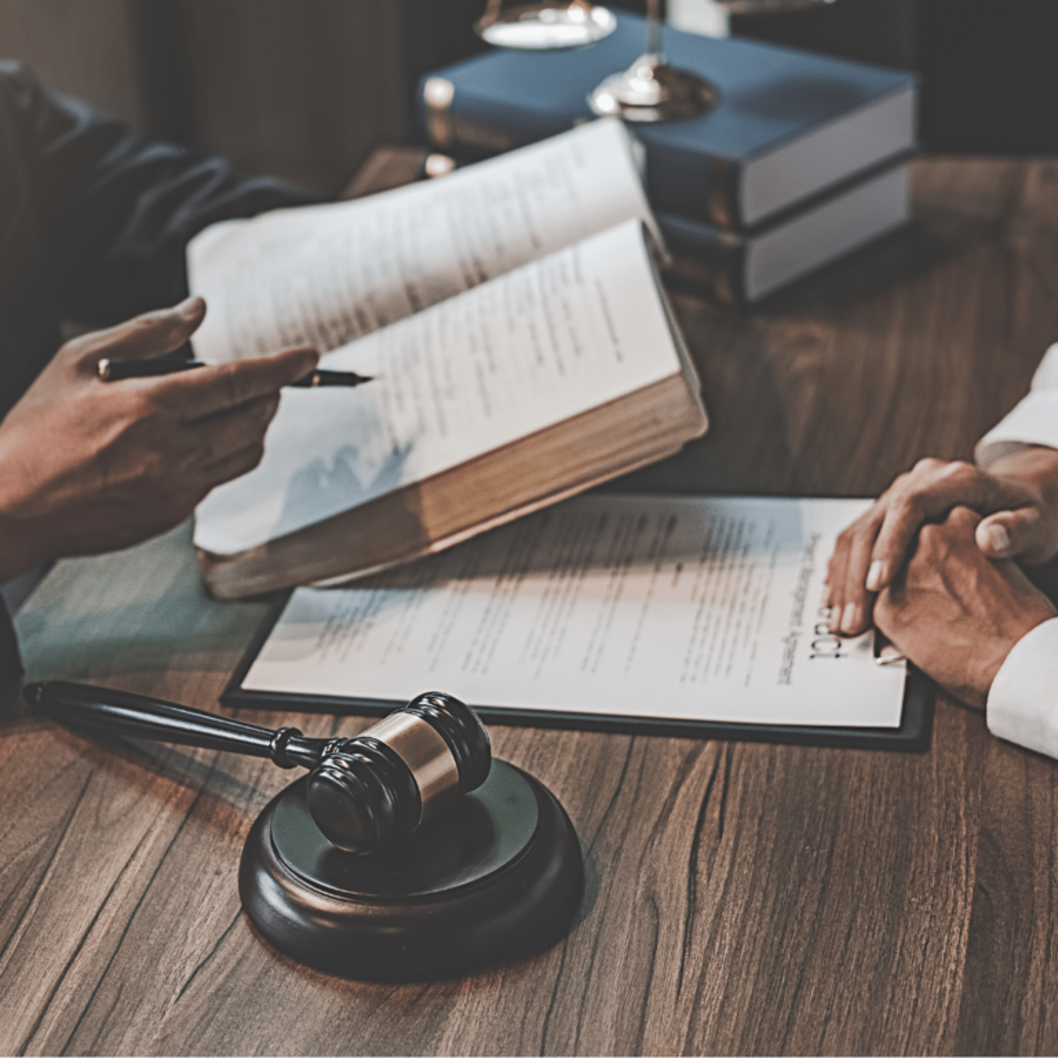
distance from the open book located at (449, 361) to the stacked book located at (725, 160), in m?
0.245 m
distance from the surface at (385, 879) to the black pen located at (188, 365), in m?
0.290 m
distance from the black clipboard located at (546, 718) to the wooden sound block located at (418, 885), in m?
0.120 m
